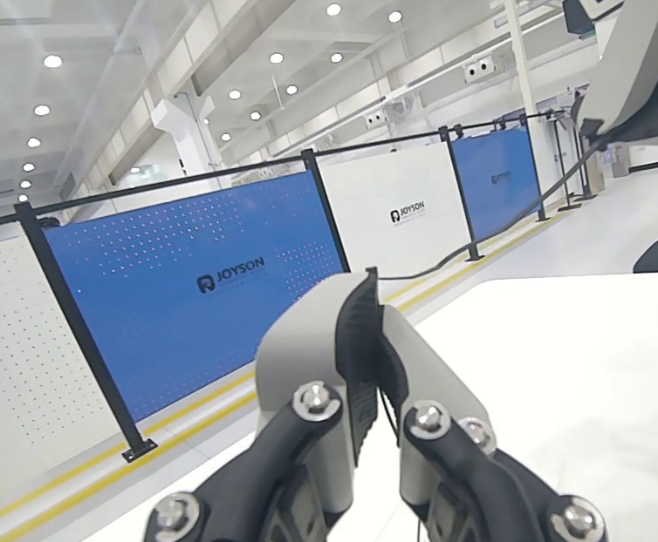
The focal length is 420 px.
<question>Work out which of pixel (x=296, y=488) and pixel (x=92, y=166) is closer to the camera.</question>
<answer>Between pixel (x=296, y=488) and pixel (x=92, y=166), the one closer to the camera is pixel (x=296, y=488).</answer>
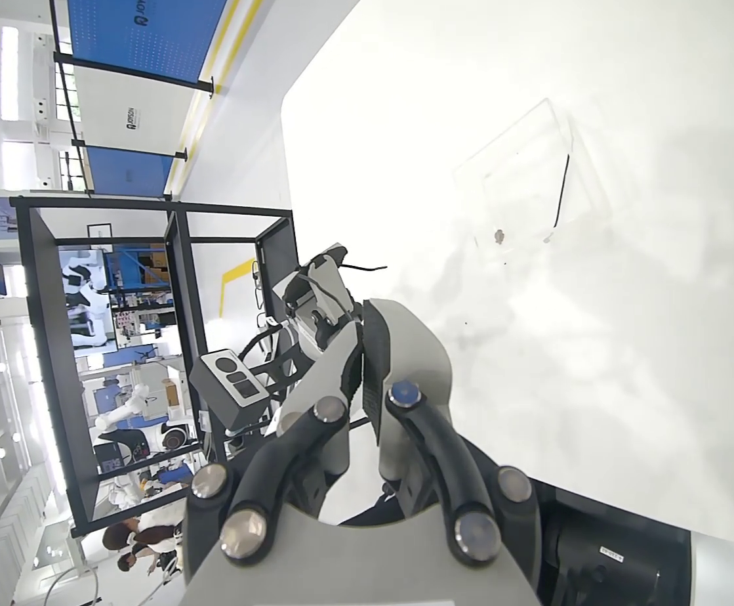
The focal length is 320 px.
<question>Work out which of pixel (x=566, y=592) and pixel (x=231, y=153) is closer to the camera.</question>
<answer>Between pixel (x=566, y=592) and pixel (x=231, y=153), the one closer to the camera is pixel (x=566, y=592).</answer>
